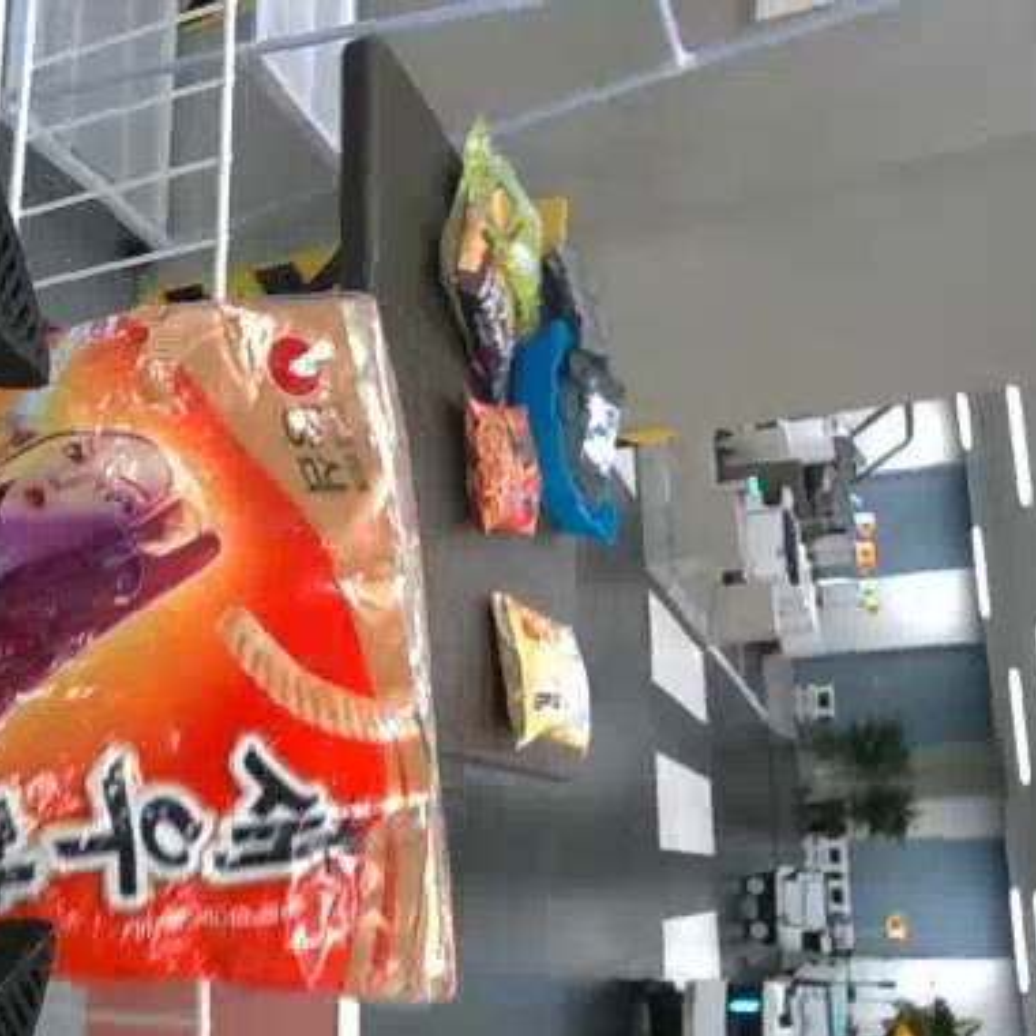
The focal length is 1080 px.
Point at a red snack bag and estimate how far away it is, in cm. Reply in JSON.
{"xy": [503, 451], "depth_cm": 129.9}
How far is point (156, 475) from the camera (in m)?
0.210
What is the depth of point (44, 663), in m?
0.198
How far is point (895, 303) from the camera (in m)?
1.722
